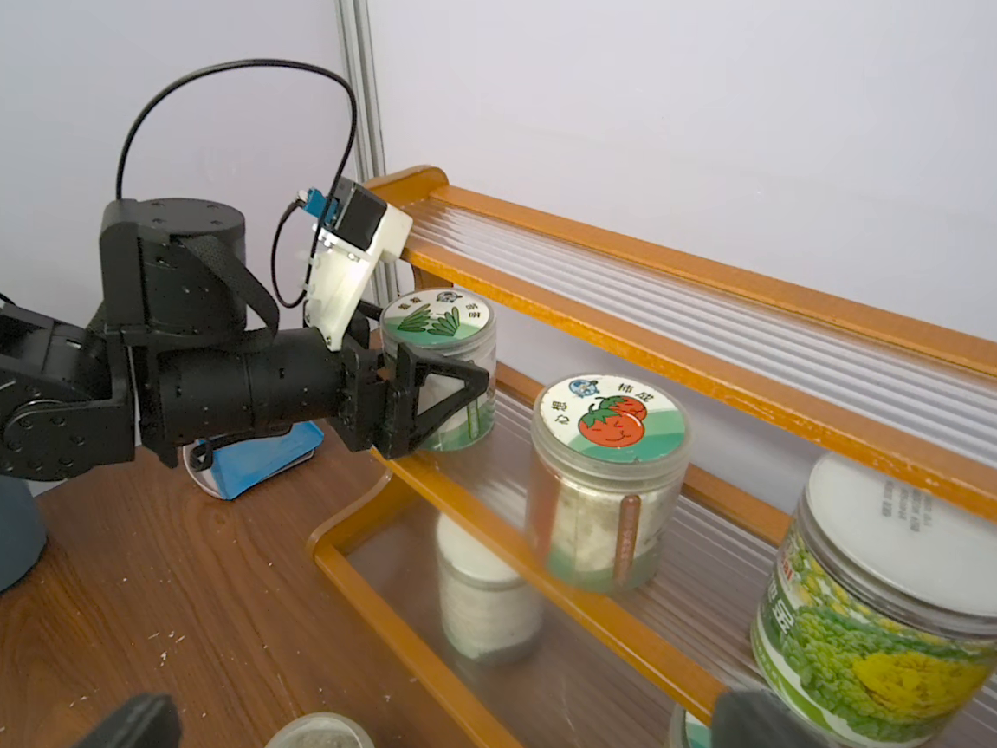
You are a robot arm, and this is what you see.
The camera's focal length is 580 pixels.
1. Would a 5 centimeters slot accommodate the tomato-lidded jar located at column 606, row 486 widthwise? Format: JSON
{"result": false}
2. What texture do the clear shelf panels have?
The clear shelf panels have a ribbed texture of parallel lines.
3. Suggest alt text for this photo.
A black robot arm reaches toward a jar on a wooden-framed shelf holding several labelled containers.
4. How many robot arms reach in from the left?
One
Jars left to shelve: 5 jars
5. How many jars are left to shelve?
5 jars
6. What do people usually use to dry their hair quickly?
A hair dryer
